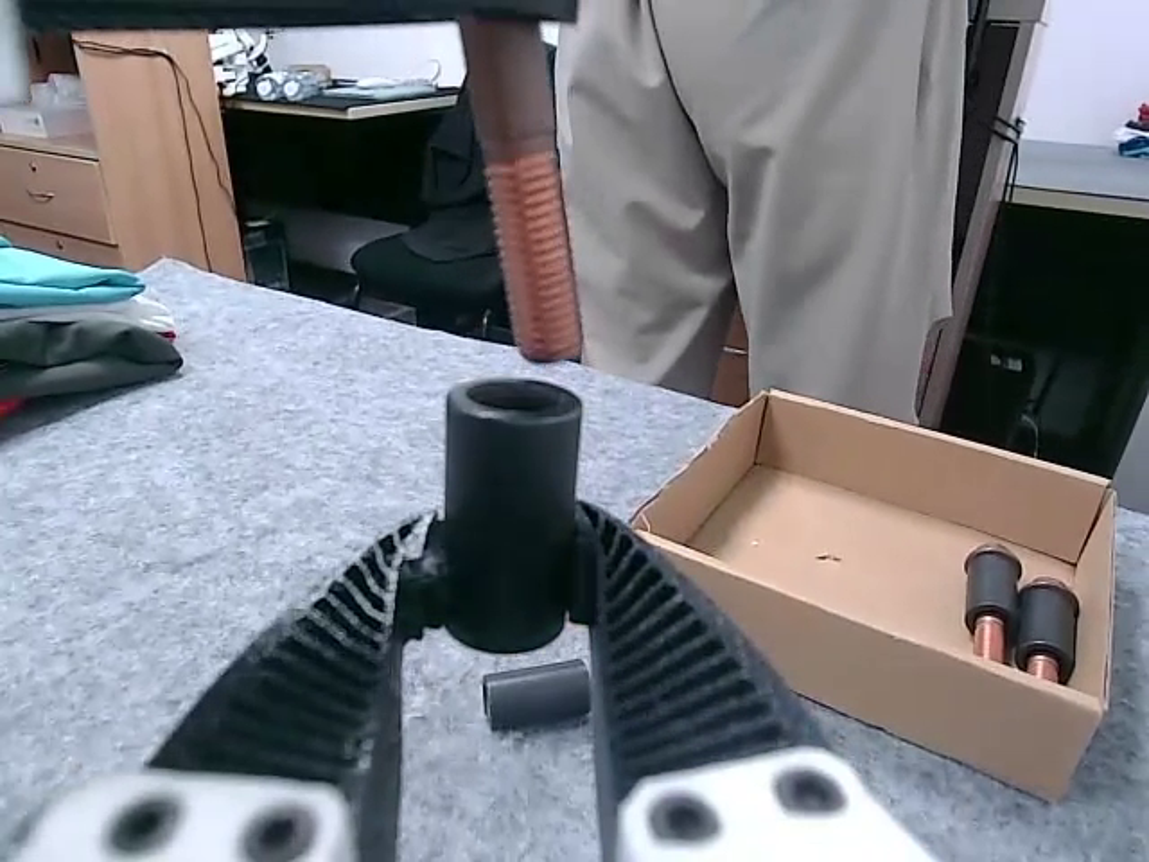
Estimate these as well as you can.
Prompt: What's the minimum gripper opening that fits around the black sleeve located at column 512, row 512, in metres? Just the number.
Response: 0.020

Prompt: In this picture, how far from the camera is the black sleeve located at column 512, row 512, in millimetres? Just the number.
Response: 120

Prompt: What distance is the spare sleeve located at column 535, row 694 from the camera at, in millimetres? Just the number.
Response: 260

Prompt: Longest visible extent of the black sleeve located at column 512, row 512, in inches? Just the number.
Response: 1.7

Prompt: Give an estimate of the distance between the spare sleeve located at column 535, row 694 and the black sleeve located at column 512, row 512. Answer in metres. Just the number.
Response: 0.158

